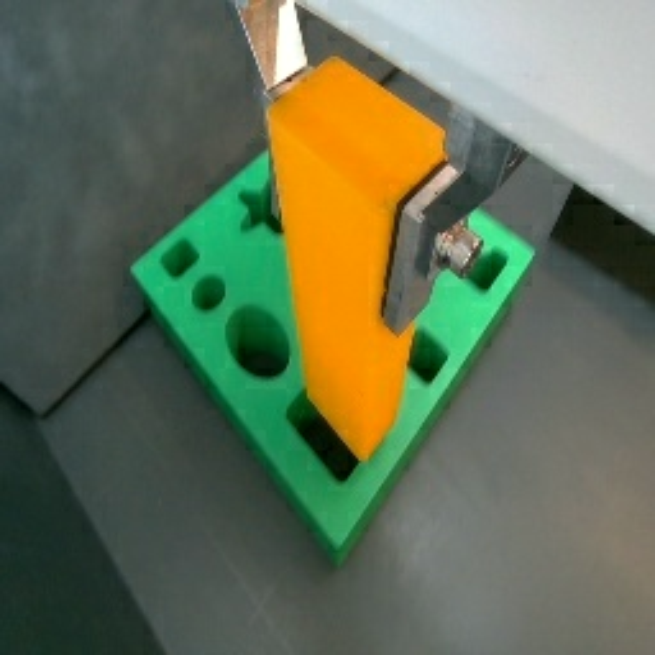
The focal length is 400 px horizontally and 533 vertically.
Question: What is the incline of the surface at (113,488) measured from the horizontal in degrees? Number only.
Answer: 0

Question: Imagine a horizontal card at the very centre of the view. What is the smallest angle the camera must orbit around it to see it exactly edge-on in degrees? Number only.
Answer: 56

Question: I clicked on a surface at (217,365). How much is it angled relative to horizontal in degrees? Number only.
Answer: 1

